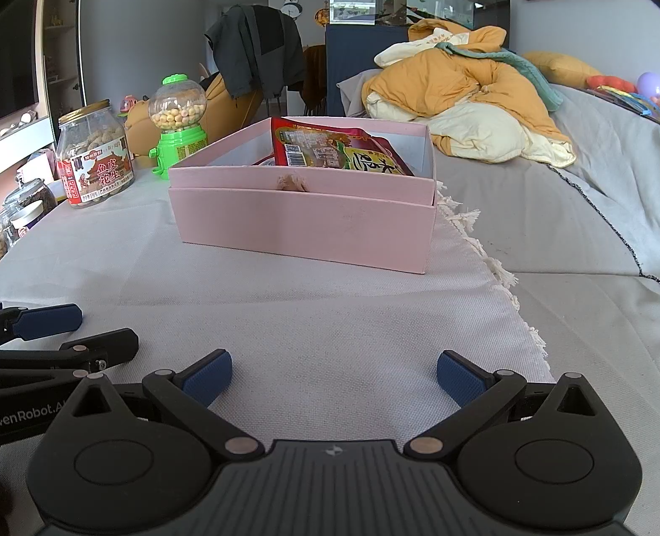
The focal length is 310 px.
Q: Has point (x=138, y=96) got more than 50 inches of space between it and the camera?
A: Yes
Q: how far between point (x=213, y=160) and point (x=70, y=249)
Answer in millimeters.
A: Approx. 188 millimeters
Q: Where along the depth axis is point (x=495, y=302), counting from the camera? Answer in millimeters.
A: Approx. 185 millimeters
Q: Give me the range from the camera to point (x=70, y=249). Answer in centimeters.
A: Approx. 25.2 centimeters
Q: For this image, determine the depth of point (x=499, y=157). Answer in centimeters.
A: Approx. 62.9 centimeters
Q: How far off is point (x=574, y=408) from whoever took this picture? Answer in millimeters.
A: Approx. 62 millimeters
